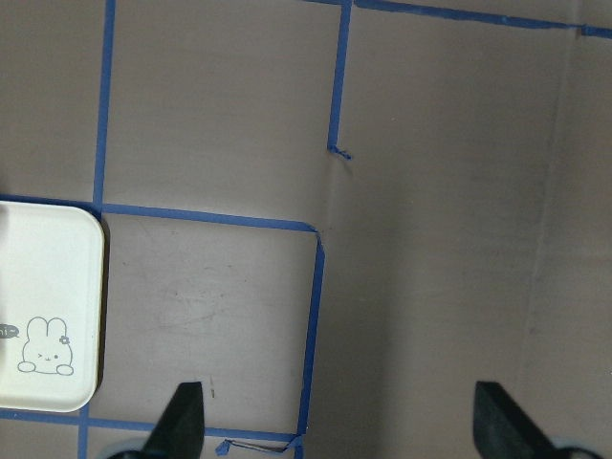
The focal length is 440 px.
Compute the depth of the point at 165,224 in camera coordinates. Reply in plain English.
The point at 165,224 lies at roughly 0.473 meters from the camera.
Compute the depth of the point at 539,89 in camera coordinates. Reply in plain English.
The point at 539,89 lies at roughly 0.475 meters from the camera.
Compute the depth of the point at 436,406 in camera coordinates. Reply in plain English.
The point at 436,406 lies at roughly 0.501 meters from the camera.
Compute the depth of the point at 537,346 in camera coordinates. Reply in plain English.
The point at 537,346 lies at roughly 0.500 meters from the camera.
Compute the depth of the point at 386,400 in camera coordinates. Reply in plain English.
The point at 386,400 lies at roughly 0.498 meters from the camera.
